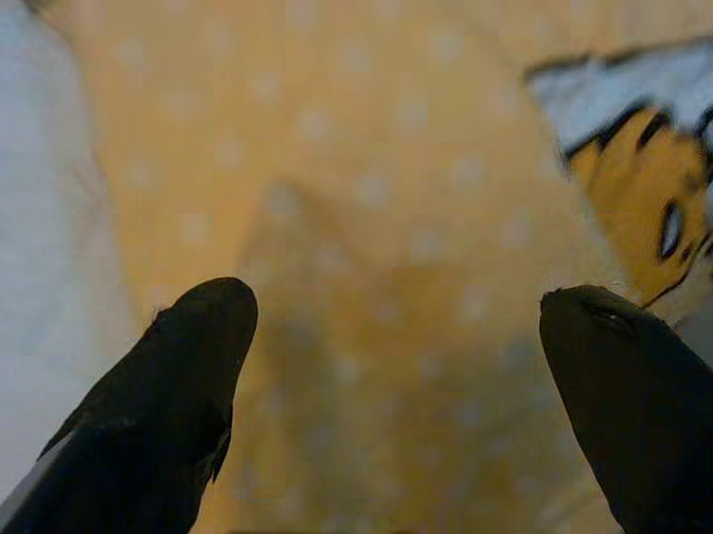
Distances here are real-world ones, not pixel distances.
Query: Please estimate how far the spot at pixel (173, 210) lies from the spot at pixel (306, 78). Tell me briefly.
Result: Roughly 68 millimeters.
Query: Which is closer: the spot at pixel (603, 349), the spot at pixel (173, 210)? Tell me briefly.
Result: Looks like the spot at pixel (603, 349).
Query: Report the depth value at the spot at pixel (414, 378). Tell me briefly.
Result: Looks like 179 millimeters.
Query: Hey, which is nearer the camera, the spot at pixel (156, 371) or the spot at pixel (498, 97)? Answer in a sentence.
Result: The spot at pixel (156, 371) is closer.
Query: For the log: distance between the spot at pixel (498, 97) and the spot at pixel (266, 189)? Answer in a sentence.
Result: I'd say 91 millimeters.
Query: How far does the spot at pixel (306, 78) lie from the point of view of this shot? Answer in a sentence.
Result: It's 163 millimeters away.
